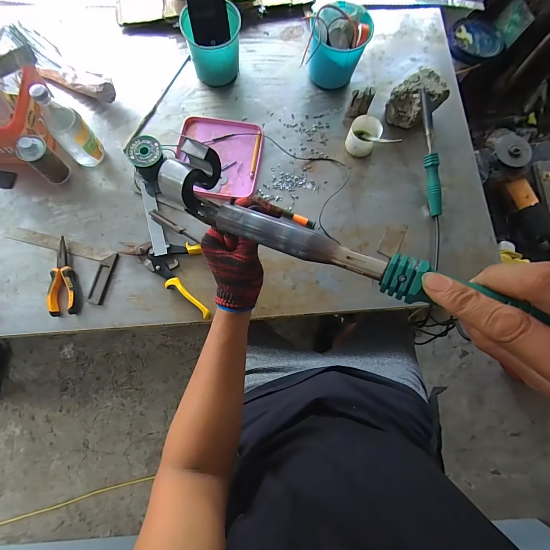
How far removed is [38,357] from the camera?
123.7cm

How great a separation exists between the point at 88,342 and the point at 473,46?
6.527 ft

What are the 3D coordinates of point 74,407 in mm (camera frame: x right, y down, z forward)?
(-854, 567, 1205)

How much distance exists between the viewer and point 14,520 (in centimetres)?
107.9

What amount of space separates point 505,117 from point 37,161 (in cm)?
180.3

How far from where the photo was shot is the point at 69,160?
649 mm

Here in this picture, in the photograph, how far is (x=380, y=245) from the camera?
646mm

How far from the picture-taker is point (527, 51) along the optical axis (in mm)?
1292

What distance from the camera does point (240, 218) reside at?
0.247 m

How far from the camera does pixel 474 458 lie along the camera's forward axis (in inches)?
50.62

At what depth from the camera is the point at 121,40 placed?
0.758m

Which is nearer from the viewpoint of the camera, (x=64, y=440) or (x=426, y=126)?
(x=426, y=126)

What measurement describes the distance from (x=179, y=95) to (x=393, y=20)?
558 mm

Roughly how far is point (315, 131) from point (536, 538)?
1.677 meters

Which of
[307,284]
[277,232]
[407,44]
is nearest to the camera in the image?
[277,232]

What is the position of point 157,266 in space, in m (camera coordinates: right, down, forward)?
(-0.238, -0.015, 0.589)

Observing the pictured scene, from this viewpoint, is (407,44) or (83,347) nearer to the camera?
(407,44)

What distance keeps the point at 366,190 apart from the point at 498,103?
1235 mm

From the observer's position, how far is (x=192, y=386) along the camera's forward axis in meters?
0.373

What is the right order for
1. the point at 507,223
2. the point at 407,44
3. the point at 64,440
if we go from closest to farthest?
the point at 407,44 < the point at 507,223 < the point at 64,440

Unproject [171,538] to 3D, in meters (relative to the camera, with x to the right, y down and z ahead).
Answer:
(-0.088, 0.225, 0.242)

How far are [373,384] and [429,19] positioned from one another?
2.922 feet

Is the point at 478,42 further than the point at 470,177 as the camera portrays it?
Yes
